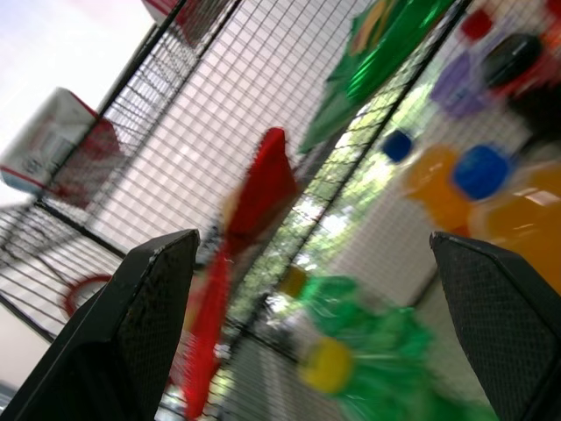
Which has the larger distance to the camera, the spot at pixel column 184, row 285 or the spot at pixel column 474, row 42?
Between the spot at pixel column 184, row 285 and the spot at pixel column 474, row 42, the more distant from the lens is the spot at pixel column 474, row 42.
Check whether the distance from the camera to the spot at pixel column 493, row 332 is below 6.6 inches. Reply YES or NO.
YES.
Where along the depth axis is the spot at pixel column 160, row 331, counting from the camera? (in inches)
The spot at pixel column 160, row 331 appears at a camera distance of 2.9 inches.
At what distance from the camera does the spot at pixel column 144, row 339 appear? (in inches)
The camera sees the spot at pixel column 144, row 339 at a depth of 2.6 inches.
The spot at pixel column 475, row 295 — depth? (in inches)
Looking through the camera, the spot at pixel column 475, row 295 is about 3.2 inches away.
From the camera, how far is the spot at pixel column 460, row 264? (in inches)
The distance from the camera to the spot at pixel column 460, row 264 is 3.4 inches.
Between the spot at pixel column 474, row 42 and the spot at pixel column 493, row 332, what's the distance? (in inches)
The actual distance between the spot at pixel column 474, row 42 and the spot at pixel column 493, row 332 is close to 14.1 inches.
